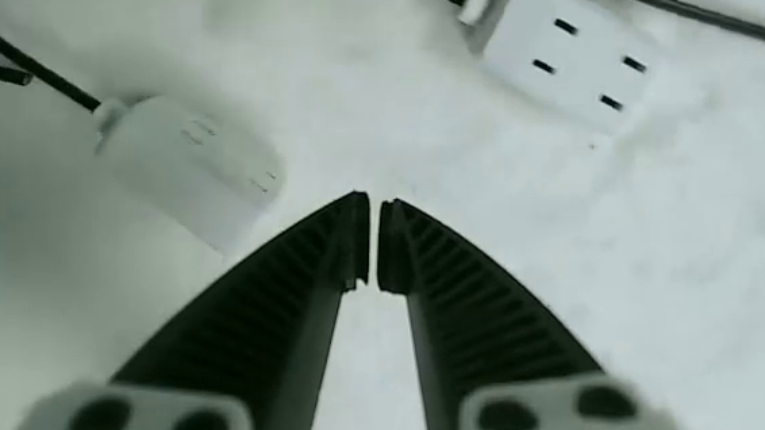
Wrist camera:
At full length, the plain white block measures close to 0.048 m.
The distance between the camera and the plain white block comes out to 0.169 m.
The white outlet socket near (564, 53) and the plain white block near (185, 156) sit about 0.109 m from each other.
